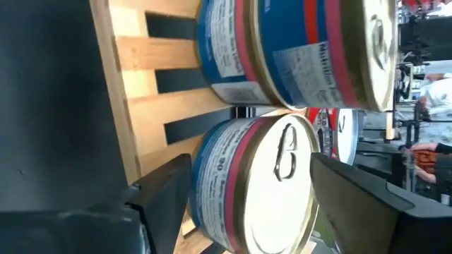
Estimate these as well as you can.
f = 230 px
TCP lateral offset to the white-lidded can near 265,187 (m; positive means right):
+0.009
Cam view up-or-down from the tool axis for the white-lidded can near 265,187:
down
